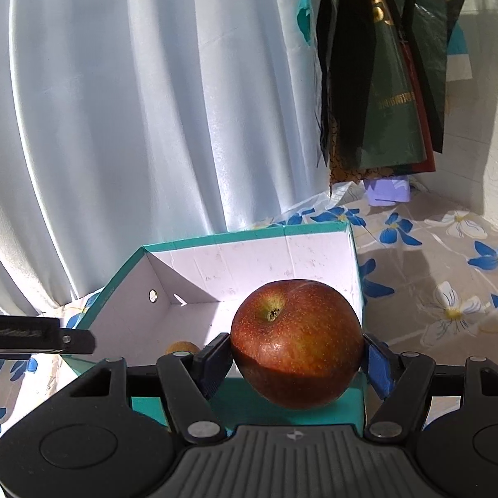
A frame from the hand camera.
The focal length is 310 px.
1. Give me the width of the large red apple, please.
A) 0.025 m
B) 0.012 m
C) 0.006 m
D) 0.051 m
D
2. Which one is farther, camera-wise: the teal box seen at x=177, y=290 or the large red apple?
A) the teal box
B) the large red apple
A
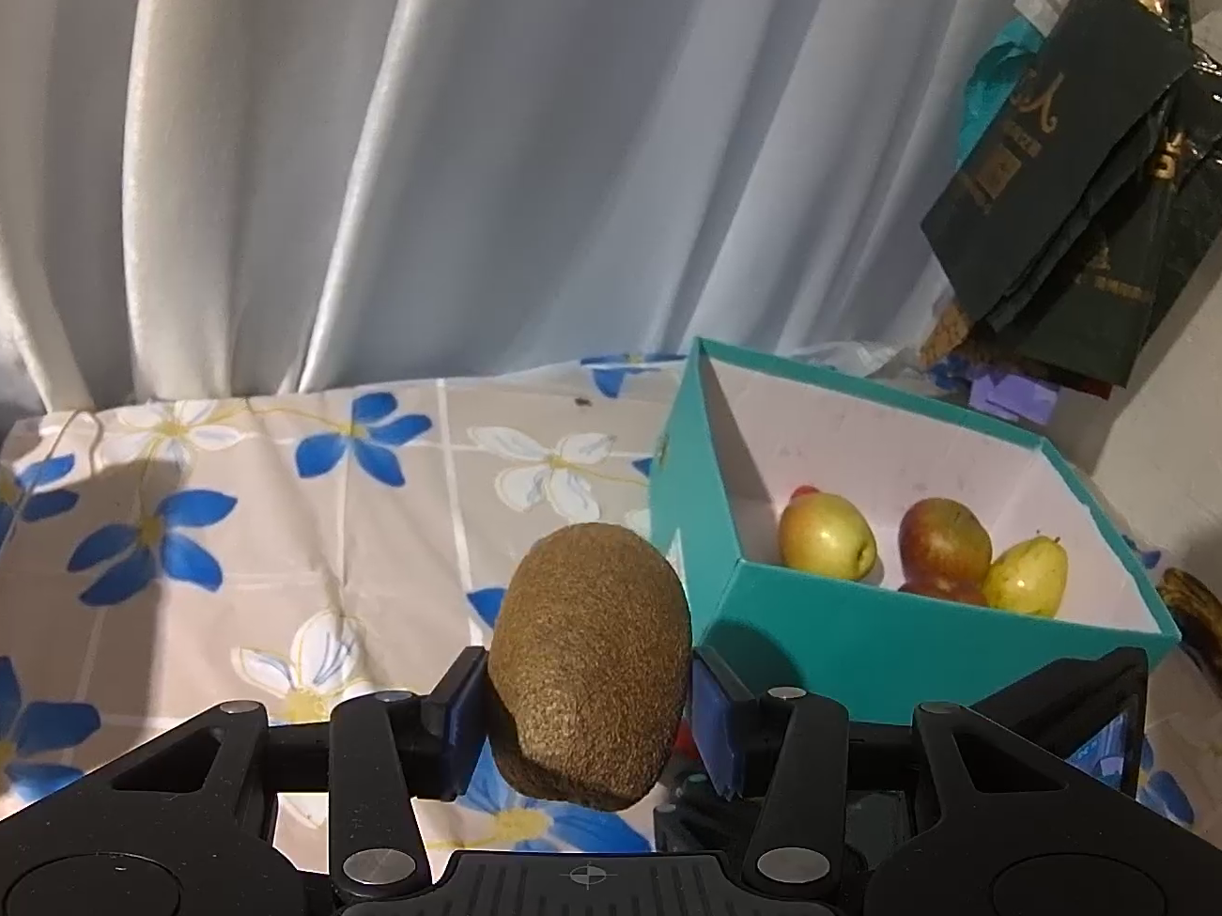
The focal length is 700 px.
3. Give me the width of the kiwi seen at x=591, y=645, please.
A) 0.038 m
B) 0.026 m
A
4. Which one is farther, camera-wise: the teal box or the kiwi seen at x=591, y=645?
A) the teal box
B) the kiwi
A
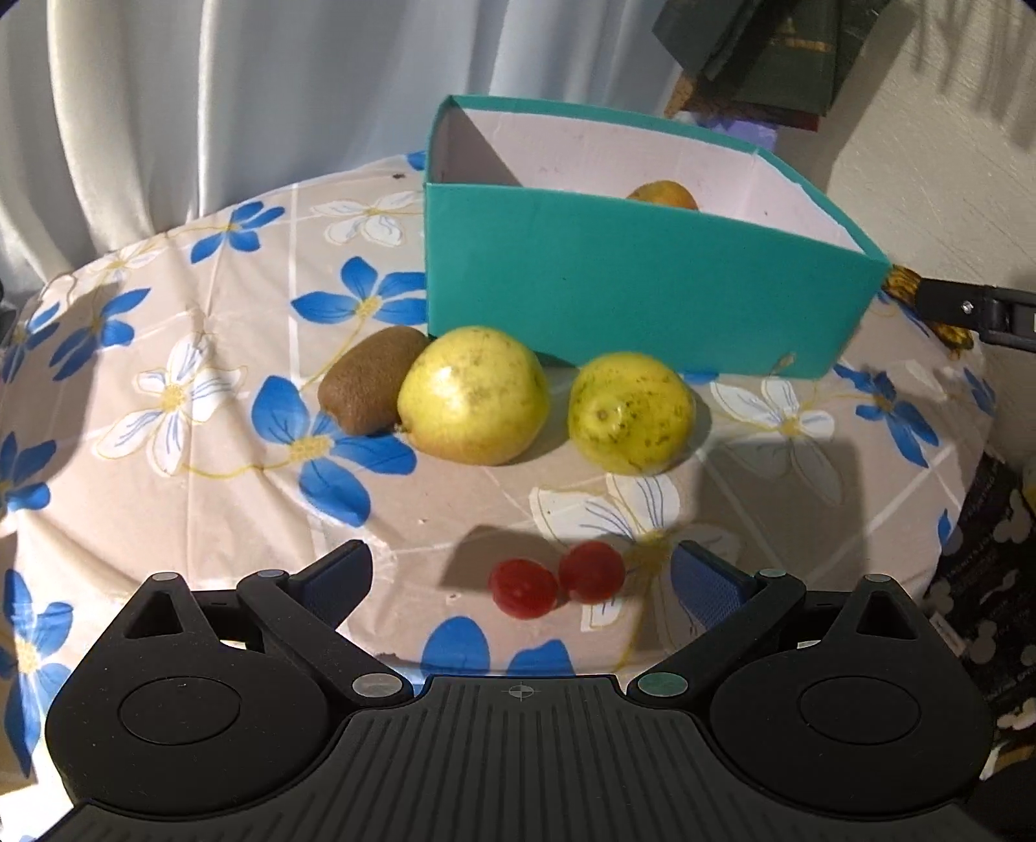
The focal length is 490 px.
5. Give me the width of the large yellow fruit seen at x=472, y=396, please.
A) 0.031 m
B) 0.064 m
B
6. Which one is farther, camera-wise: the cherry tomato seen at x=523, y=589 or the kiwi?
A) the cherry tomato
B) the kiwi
B
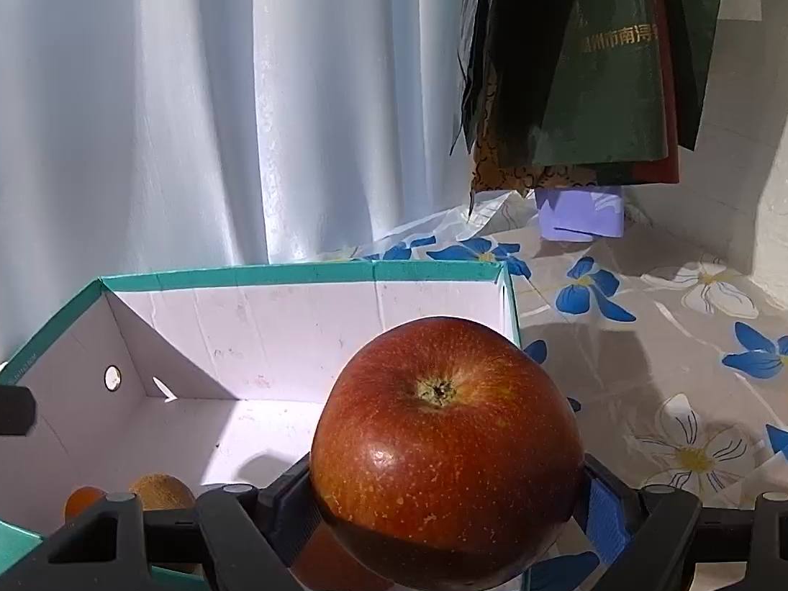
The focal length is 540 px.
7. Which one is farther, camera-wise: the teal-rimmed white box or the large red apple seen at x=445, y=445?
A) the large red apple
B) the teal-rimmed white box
B
